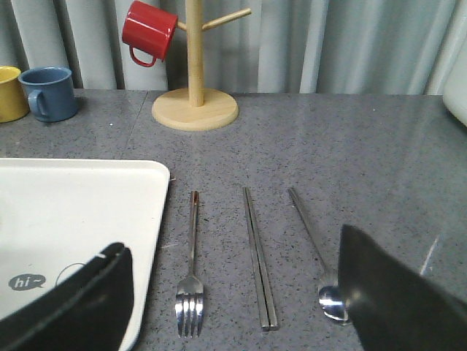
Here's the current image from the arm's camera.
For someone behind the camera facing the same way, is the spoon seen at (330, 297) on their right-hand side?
yes
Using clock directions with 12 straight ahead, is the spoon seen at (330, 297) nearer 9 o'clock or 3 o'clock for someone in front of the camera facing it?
9 o'clock
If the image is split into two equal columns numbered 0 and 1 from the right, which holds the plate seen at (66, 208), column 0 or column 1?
column 1
